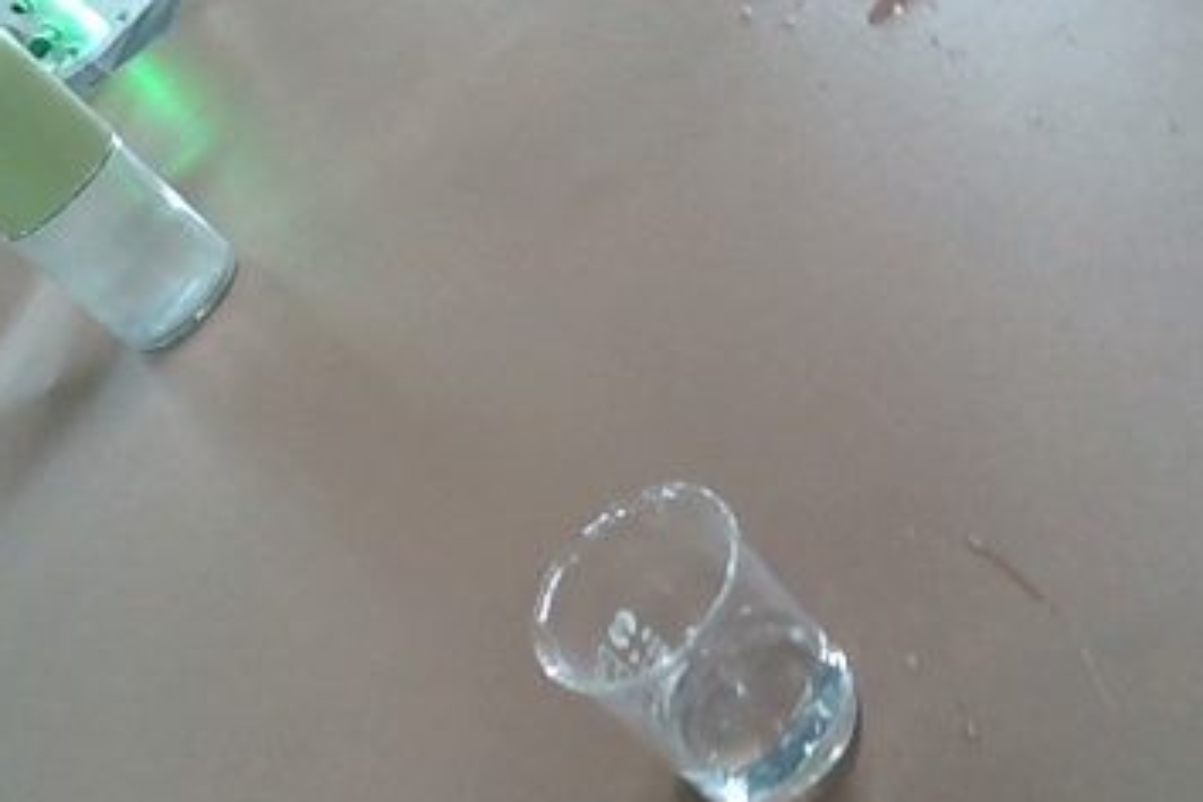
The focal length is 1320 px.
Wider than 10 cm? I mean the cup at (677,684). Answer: no
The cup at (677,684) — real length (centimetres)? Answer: ~7 cm
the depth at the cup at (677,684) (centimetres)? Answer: ~25 cm
